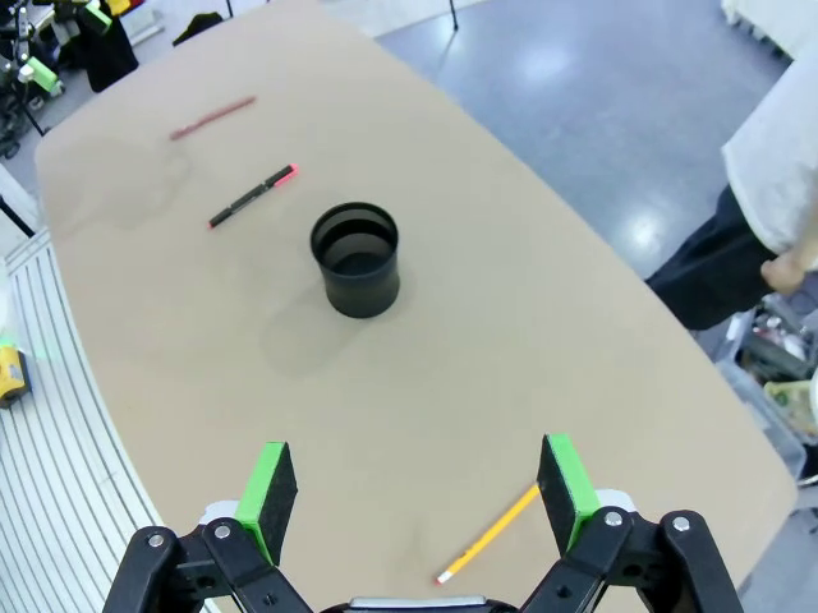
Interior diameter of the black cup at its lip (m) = 0.075 m
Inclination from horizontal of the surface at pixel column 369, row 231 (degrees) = 84 degrees
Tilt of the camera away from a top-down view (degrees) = 23 degrees
